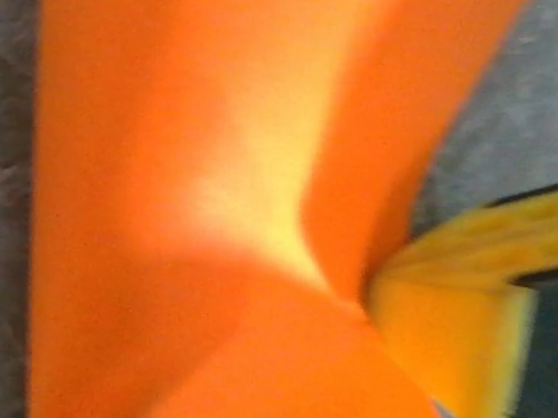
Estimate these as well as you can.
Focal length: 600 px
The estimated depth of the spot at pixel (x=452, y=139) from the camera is 6.2 inches.
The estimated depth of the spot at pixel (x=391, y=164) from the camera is 5.5 inches.
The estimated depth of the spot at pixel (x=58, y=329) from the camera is 3.6 inches.
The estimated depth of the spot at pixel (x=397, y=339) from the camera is 5.3 inches.
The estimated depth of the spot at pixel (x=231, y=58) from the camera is 4.2 inches.
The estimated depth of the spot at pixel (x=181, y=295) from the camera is 4.2 inches.
